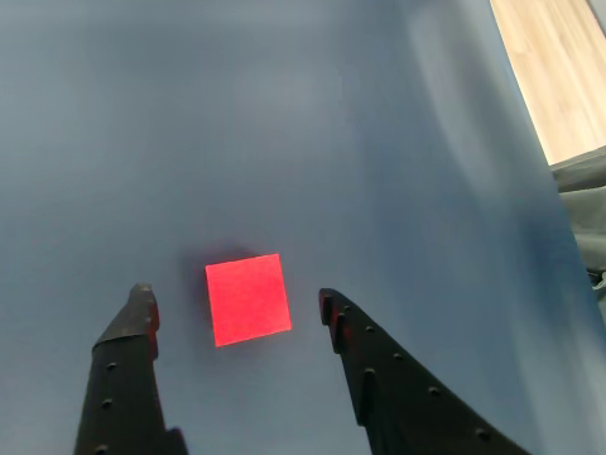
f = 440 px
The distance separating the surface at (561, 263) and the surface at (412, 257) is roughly 107 mm.
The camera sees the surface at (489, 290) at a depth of 268 mm.
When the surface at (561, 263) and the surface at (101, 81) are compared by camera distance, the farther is the surface at (561, 263).
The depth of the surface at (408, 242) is 257 mm.
